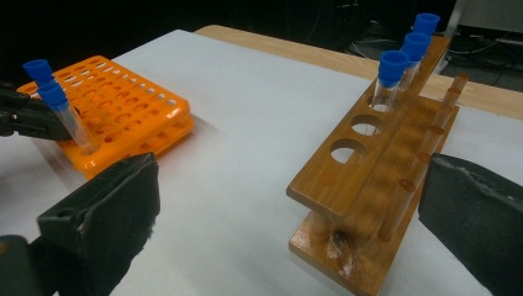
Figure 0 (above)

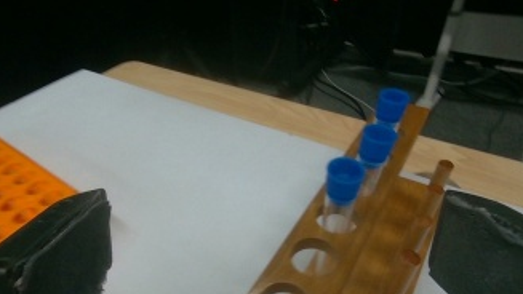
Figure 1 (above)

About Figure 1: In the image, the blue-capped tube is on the right.
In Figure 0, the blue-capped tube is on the left.
